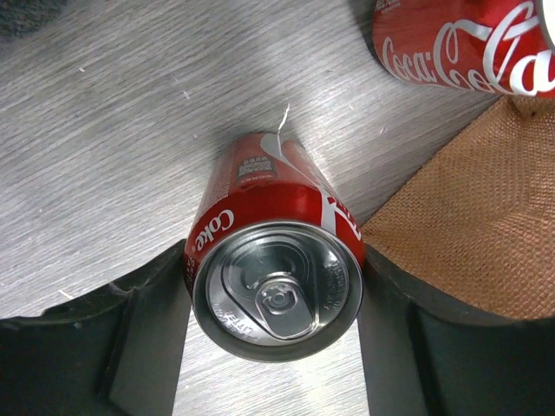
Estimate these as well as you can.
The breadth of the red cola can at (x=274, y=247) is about 6.1 centimeters.
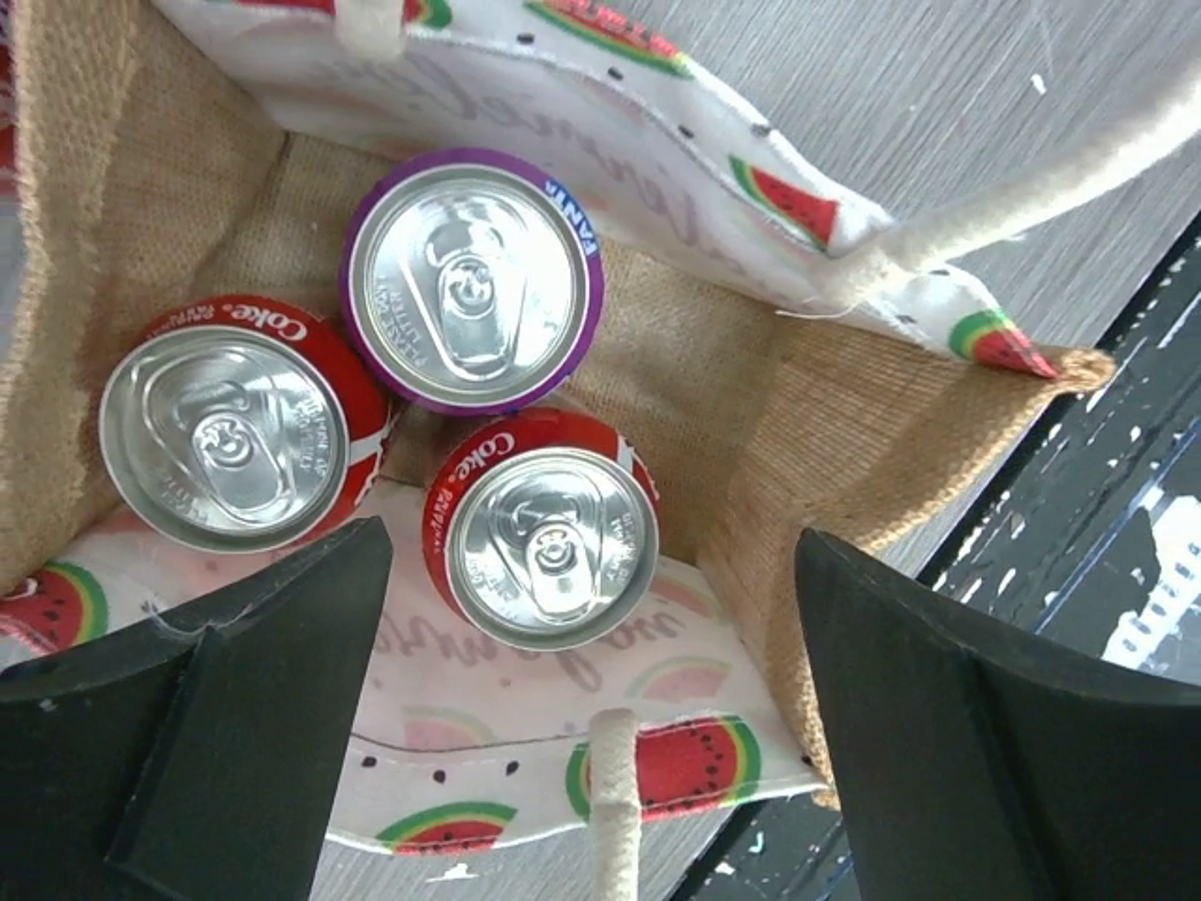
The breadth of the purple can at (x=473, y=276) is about 5.9 centimeters.
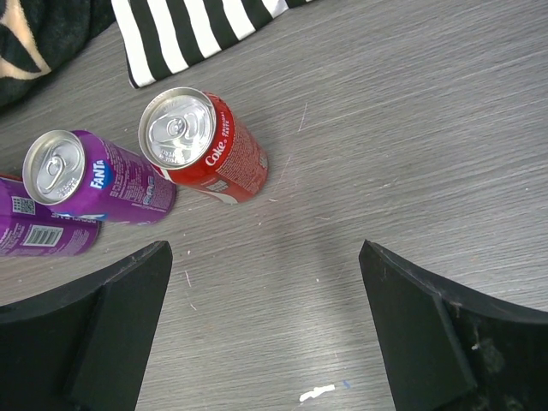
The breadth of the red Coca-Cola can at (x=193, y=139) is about 5.9 centimeters.
